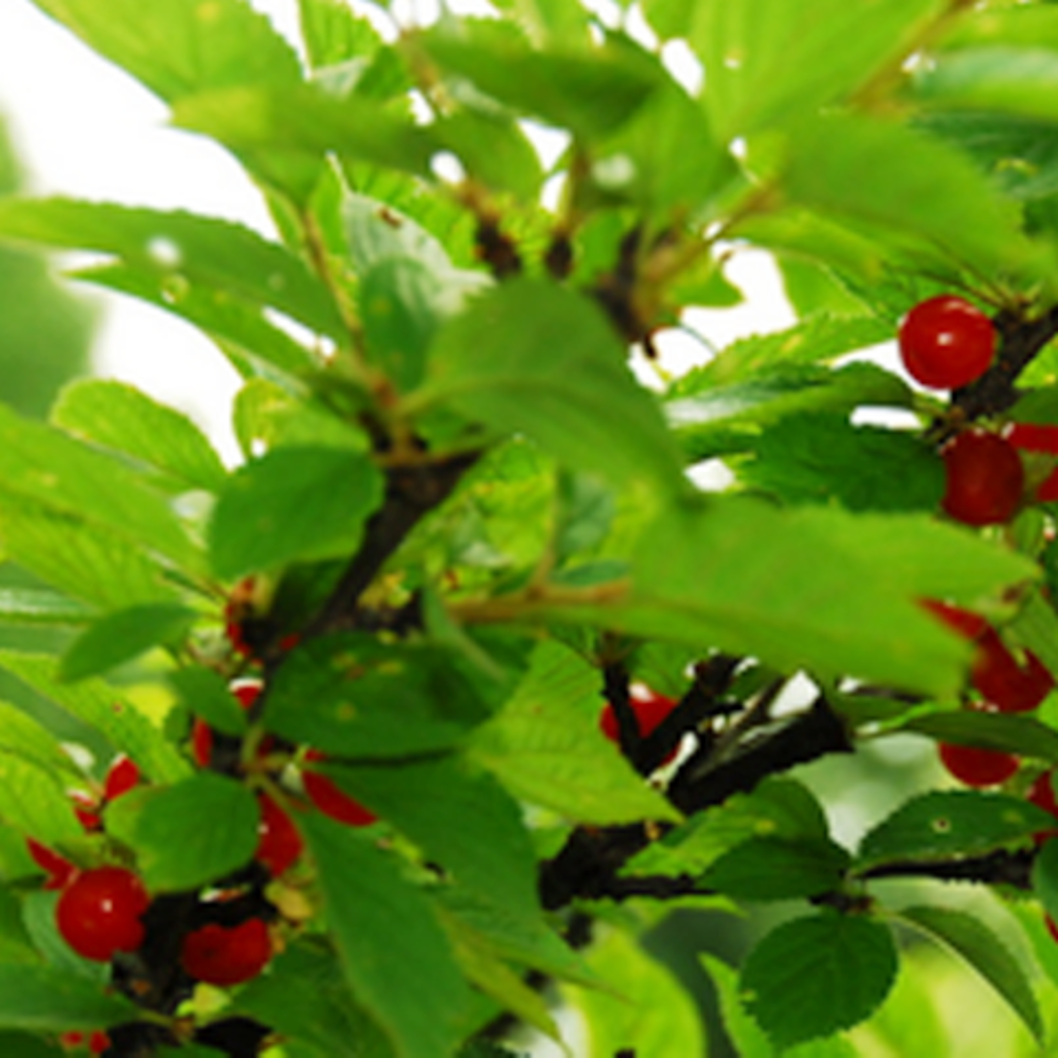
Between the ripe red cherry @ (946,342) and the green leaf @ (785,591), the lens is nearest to the green leaf.
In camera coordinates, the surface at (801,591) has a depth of 235 mm.
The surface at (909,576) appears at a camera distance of 242 mm.
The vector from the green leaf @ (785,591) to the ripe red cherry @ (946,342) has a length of 98 mm.
